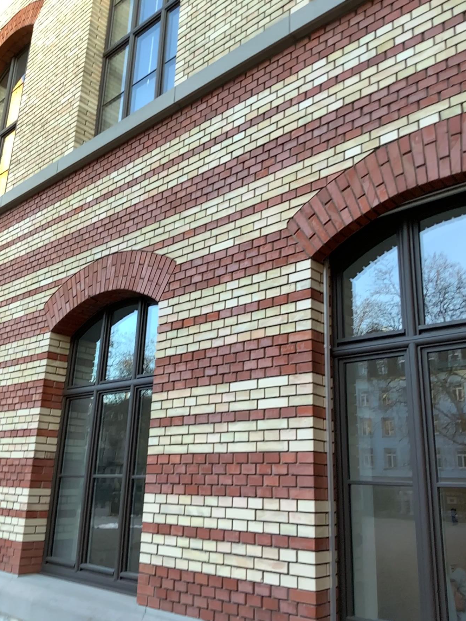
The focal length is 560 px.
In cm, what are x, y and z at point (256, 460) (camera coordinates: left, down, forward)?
(-16, 98, 366)

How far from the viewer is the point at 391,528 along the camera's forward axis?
379 centimetres

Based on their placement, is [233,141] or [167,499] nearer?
[167,499]

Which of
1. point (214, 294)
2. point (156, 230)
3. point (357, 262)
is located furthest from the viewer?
point (156, 230)

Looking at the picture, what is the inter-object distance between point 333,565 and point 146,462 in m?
1.68

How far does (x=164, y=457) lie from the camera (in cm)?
424

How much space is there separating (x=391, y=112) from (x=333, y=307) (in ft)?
4.54

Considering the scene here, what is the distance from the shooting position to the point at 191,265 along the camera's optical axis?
4544 mm

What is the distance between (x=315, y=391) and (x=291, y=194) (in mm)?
1437

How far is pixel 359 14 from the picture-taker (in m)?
3.98

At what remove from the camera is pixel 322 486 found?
337 cm

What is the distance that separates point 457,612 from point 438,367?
1.78 meters

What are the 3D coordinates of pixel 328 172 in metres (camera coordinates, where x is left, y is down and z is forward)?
(-0.65, -0.94, 3.84)

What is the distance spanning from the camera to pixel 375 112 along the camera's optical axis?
12.2 feet

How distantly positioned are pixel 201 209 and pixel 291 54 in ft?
4.59

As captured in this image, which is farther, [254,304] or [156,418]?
[156,418]

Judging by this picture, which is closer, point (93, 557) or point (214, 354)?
point (214, 354)

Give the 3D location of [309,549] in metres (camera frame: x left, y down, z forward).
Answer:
(-0.45, 1.41, 3.29)

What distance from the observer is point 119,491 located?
478cm

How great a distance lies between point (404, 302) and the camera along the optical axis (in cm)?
351

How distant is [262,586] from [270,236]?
232cm

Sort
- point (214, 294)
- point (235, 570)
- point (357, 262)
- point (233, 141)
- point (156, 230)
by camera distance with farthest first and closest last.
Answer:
point (156, 230), point (233, 141), point (214, 294), point (357, 262), point (235, 570)

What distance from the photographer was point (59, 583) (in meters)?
4.71
